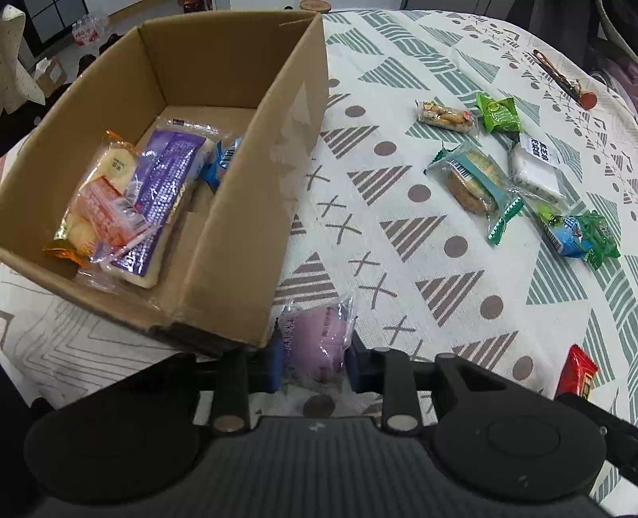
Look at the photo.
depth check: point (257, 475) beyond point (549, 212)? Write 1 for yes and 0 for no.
0
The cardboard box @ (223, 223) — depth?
Somewhere near 0.092 m.
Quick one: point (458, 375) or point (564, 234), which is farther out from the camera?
Looks like point (564, 234).
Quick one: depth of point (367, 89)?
I'd say 0.247 m.
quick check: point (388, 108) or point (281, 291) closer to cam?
Point (281, 291), I think.
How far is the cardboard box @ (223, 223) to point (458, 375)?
It's about 0.089 m.
